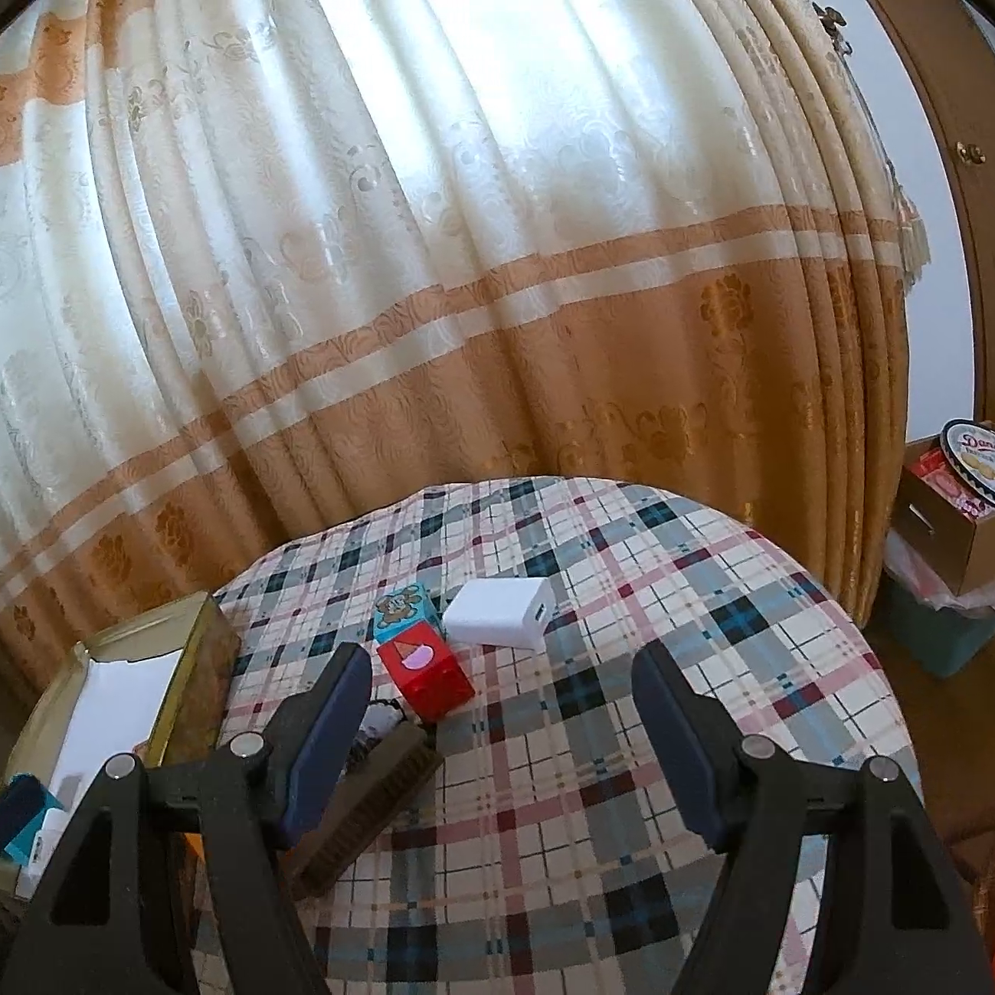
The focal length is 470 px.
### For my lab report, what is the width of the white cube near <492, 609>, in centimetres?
Around 4 cm.

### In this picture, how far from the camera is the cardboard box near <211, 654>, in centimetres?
Around 29 cm.

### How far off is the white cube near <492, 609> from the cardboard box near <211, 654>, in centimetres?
Around 22 cm.

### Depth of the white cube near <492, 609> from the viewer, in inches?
Around 10 in.

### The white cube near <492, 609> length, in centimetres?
Around 6 cm.

